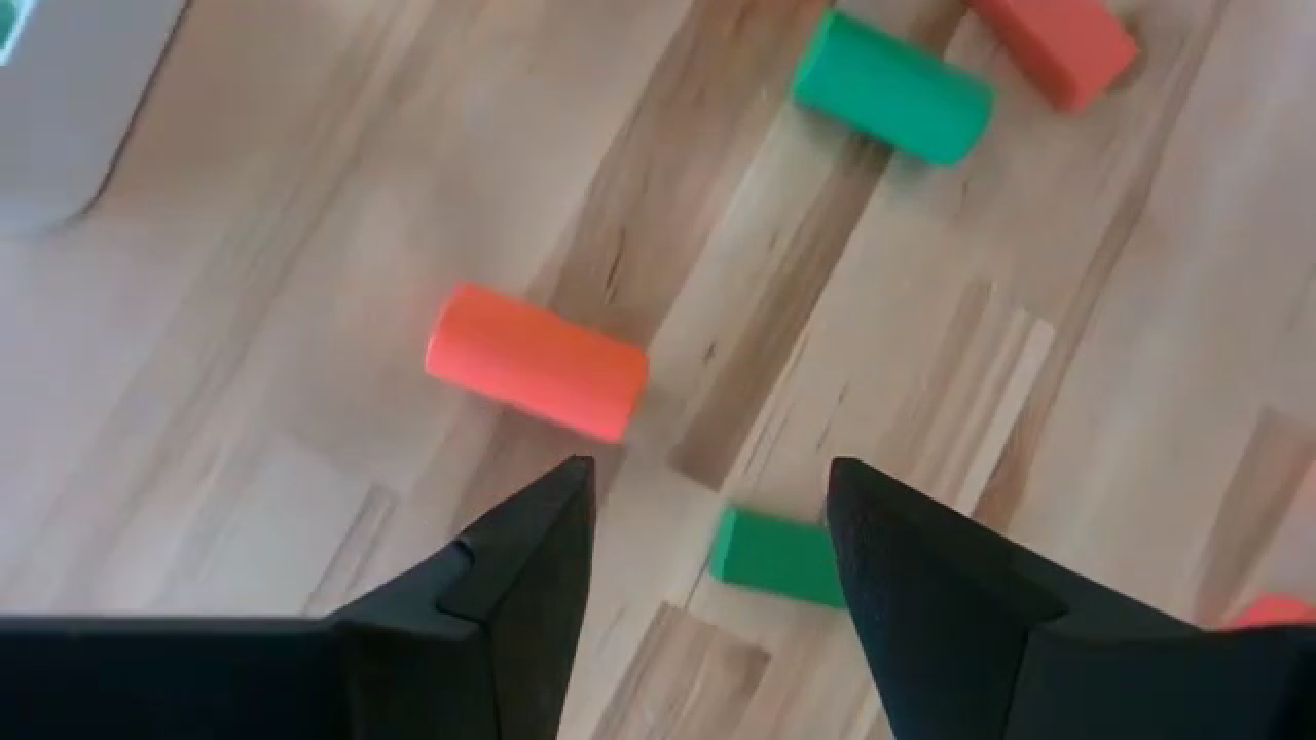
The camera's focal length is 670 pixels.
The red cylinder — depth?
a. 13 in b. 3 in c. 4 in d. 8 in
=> d
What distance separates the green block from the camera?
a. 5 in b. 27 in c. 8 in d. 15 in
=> c
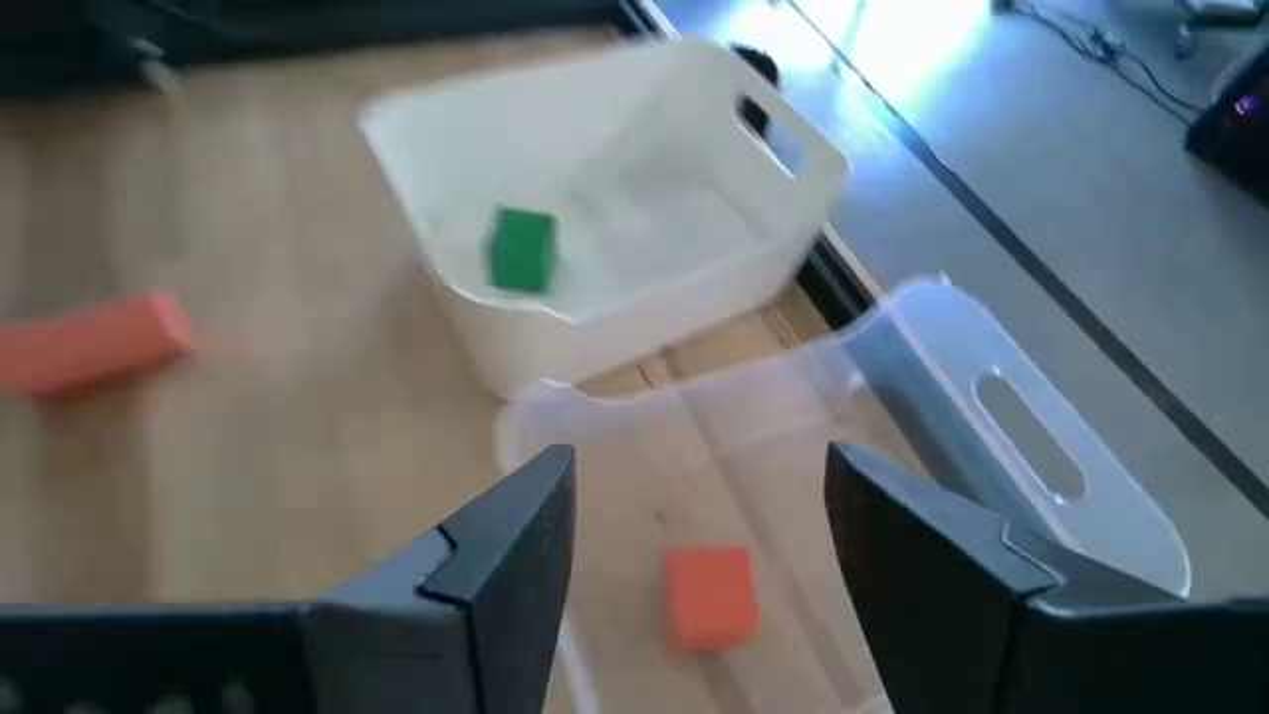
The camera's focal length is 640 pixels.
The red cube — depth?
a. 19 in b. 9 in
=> b
